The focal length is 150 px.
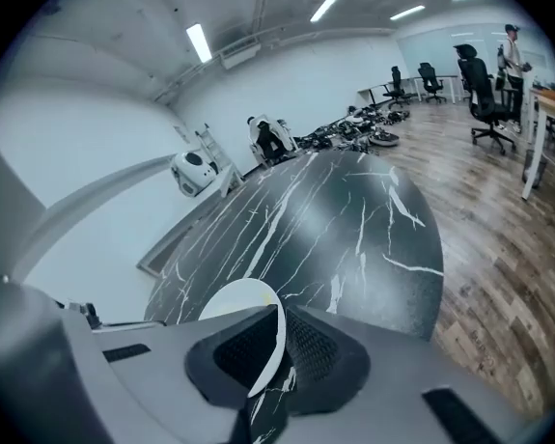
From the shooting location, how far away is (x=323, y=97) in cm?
349.3

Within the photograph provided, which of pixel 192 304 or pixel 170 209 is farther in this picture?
pixel 170 209

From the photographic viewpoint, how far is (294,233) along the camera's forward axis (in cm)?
23.7

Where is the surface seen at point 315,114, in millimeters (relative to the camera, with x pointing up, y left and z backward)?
(3195, -1075, -3718)

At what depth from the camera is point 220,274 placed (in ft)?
0.859

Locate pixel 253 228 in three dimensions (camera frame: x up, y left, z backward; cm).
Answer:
(-1.4, 5.3, -31.9)

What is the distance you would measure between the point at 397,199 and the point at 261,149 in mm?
2872

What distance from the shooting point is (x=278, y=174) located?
20.08 inches

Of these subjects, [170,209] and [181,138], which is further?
[181,138]

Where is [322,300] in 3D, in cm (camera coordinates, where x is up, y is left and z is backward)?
(-8.2, -4.7, -13.6)

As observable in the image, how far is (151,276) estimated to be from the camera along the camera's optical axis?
97.2 centimetres

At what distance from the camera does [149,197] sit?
1407mm

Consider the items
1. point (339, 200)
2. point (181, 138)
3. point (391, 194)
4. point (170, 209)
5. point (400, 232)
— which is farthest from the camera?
point (181, 138)

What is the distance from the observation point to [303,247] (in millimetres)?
204

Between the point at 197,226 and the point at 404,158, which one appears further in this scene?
the point at 404,158

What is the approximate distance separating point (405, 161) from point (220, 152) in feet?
13.849

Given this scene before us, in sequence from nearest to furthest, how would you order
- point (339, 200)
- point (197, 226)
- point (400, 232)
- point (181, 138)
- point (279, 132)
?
point (400, 232) → point (339, 200) → point (197, 226) → point (279, 132) → point (181, 138)

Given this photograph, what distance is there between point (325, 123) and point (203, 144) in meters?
3.641

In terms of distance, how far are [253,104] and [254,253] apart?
4.616 metres

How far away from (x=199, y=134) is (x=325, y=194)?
15.388ft

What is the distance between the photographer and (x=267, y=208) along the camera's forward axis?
0.351 meters

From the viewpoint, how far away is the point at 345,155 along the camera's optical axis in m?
0.352

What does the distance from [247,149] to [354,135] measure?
288.1 cm
